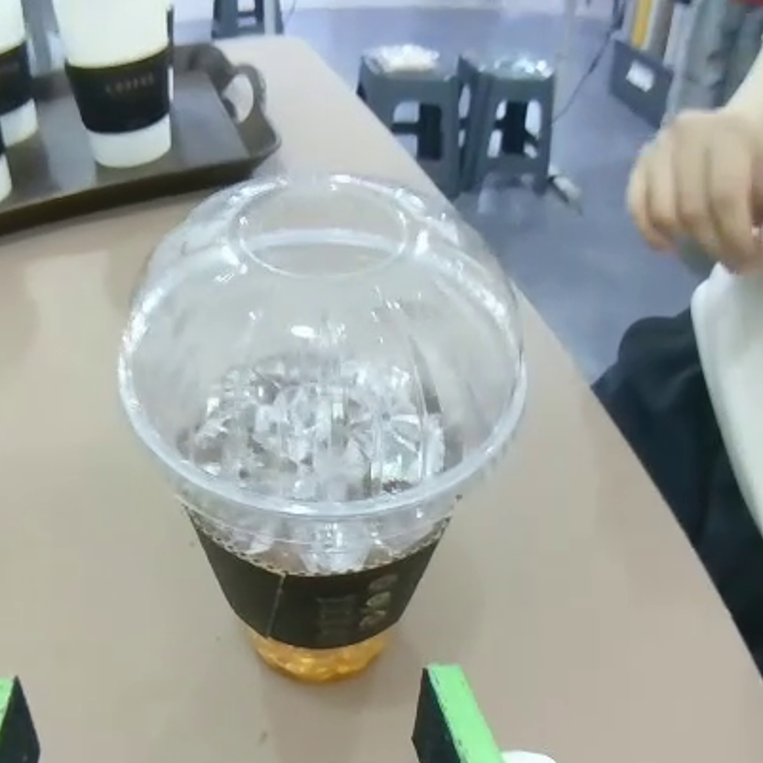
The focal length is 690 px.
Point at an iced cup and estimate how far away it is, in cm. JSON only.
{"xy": [322, 375], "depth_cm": 12.0}
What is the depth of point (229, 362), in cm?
12.7
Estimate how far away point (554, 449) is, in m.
0.314
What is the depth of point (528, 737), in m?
0.234
